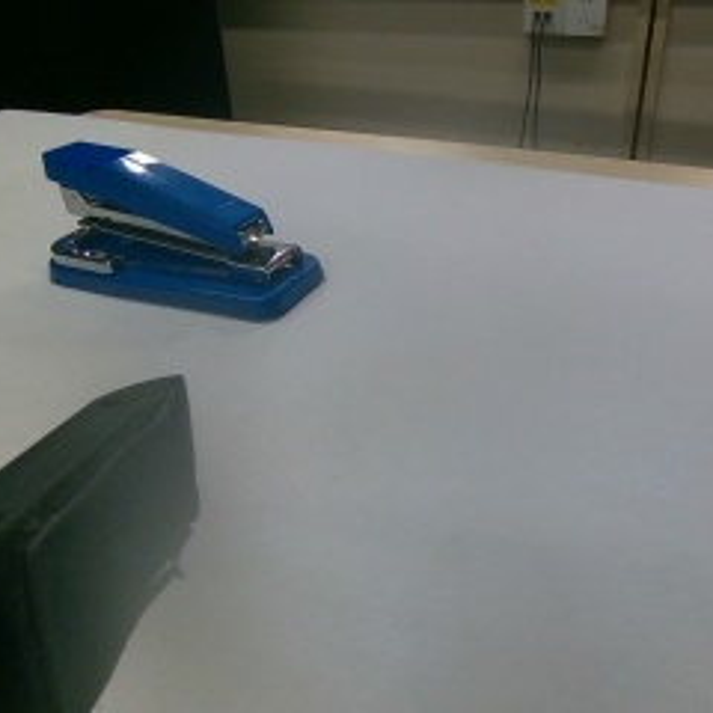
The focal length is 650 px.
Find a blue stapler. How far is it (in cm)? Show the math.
Location: (164, 245)
Opposite edges: (167, 305), (189, 176)
Size in the image = sqrt((189 - 167)**2 + (305 - 176)**2) = 131 px
True size ~ 5.8 cm
Distance from the camera = focal length * true size / size in the image = 650 * 5.8 / 131 = 28.8 cm
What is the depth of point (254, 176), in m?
0.43
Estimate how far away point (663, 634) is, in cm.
15.5
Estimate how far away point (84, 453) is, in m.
0.07
